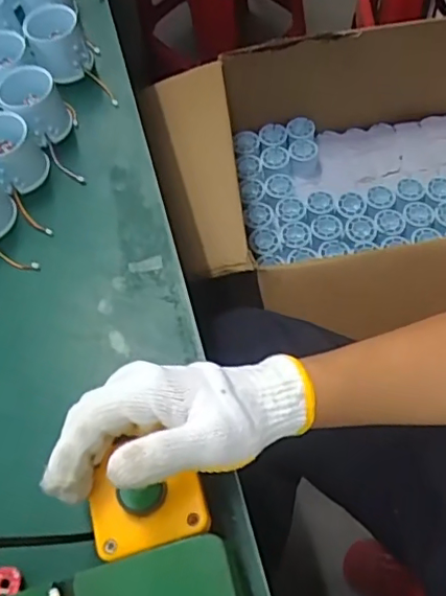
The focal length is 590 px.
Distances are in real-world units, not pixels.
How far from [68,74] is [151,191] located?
0.17 metres

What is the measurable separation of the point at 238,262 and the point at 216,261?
37mm

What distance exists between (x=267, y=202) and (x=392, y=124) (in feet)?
1.16

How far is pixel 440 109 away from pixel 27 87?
1000 mm

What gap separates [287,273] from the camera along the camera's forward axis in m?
0.82

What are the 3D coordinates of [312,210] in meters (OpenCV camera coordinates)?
(0.168, -0.162, 1.083)

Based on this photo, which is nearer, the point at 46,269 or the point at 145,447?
the point at 145,447

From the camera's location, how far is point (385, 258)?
805 mm

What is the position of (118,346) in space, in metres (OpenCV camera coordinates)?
(-0.081, 0.038, 0.476)

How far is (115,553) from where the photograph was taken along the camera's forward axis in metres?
0.36

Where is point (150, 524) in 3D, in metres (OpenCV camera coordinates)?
(-0.042, 0.135, 0.360)

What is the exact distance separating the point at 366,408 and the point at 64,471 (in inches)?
8.38

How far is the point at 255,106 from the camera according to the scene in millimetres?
1206

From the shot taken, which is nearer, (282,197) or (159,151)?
(159,151)

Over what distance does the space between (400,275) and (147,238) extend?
1.433 ft

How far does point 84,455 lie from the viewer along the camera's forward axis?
13.72 inches

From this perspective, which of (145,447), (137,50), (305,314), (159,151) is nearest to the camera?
(145,447)

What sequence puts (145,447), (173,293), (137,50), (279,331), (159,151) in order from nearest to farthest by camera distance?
(145,447)
(173,293)
(279,331)
(159,151)
(137,50)

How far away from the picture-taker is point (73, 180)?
0.56m

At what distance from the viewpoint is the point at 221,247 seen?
2.862 ft

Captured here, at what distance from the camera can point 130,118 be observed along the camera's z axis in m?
0.60

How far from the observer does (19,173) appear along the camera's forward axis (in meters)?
0.54

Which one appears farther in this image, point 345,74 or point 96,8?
point 345,74
